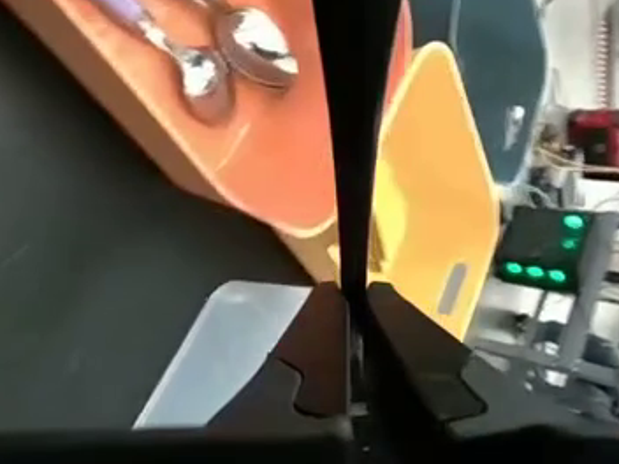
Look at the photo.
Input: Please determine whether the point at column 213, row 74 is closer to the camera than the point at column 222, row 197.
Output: no
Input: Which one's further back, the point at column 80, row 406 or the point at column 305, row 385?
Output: the point at column 80, row 406
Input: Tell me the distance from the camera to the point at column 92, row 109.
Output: 24.8 cm
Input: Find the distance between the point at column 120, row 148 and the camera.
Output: 26.2 cm
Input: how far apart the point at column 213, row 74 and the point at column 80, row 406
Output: 17.5 cm
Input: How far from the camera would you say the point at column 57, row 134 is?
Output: 23.5 cm
